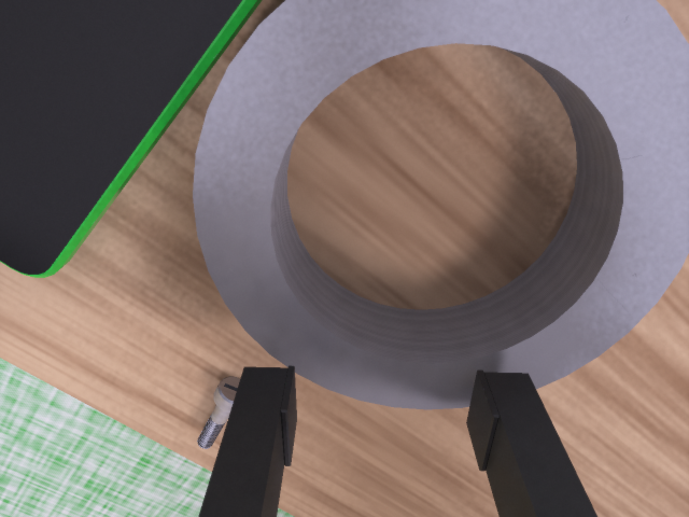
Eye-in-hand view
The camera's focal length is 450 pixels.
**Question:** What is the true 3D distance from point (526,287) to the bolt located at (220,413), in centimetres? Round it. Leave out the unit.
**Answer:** 11

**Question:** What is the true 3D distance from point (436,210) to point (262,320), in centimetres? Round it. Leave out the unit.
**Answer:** 5

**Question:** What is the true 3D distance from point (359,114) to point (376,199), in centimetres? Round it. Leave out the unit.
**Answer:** 2

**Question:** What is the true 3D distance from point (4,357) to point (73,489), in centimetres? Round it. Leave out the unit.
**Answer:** 7

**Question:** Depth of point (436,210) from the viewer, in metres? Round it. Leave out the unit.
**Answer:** 0.12

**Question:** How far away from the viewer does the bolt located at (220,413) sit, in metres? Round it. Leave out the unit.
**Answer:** 0.15

